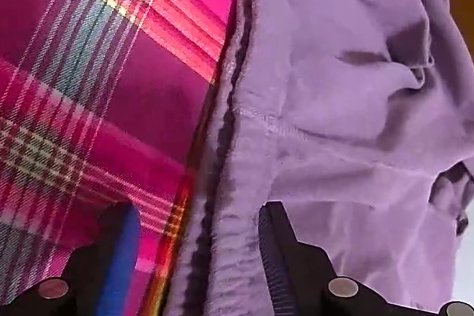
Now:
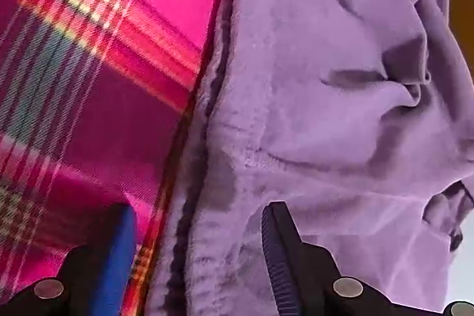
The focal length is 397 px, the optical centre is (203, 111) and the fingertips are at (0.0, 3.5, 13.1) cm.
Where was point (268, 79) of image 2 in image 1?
[286, 52]
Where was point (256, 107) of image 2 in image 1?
[277, 77]
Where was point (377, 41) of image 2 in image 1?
[382, 26]
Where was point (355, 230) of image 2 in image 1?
[370, 200]
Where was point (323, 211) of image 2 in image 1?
[341, 178]
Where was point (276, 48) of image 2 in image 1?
[292, 25]
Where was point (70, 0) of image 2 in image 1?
out of view
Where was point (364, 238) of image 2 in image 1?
[377, 211]
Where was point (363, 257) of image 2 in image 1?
[376, 233]
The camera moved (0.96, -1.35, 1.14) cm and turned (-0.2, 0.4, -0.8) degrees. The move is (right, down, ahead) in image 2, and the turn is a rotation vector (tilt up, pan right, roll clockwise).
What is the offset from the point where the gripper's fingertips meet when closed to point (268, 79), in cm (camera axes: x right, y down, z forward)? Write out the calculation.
In image 1: (286, 52)
Lens distortion: small
With the camera's turn undone = (286, 52) rotated by (0.2, -0.4, 0.8) degrees = (284, 52)
Shift in y = 52 − 79 = -27 px
Pixels from centre = 52 − 111 = -59 px
Depth = (focal length × move down − pixels from centre × move ahead) / shift = (397 × (-1.35) − (-59) × 1.14) / (-27) = (-535.95 − (-67.26)) / (-27) = -468.69 / (-27) = 17.4 cm
Right of the camera = (x − centre x) × depth / focal length = (268 − 203) × 17.4 / 397 = 2.8 cm
Down from the camera = (y − centre y) × depth / focal length = (79 − 111) × 17.4 / 397 = -1.4 cm
Offset = (right, down, depth) − fingertips = (2.8, -1.4, 17.4) − (0.0, 3.5, 13.1) = (2.8, -4.9, 4.3) cm
Is that point where the fingertips would close? no
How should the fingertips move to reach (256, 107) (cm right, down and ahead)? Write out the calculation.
In image 1: (277, 77)
Lens distortion: small
With the camera's turn undone = (277, 77) rotated by (0.2, -0.4, 0.8) degrees = (275, 77)
Shift in y = 77 − 107 = -30 px
Pixels from centre = 77 − 111 = -34 px
Depth = (focal length × move down − pixels from centre × move ahead) / shift = (397 × (-1.35) − (-34) × 1.14) / (-30) = (-535.95 − (-38.76)) / (-30) = -497.19 / (-30) = 16.6 cm
Right of the camera = (x − centre x) × depth / focal length = (256 − 203) × 16.6 / 397 = 2.2 cm
Down from the camera = (y − centre y) × depth / focal length = (107 − 111) × 16.6 / 397 = -0.2 cm
Offset = (right, down, depth) − fingertips = (2.2, -0.2, 16.6) − (0.0, 3.5, 13.1) = (2.2, -3.7, 3.5) cm
Is that point where the fingertips would close? no
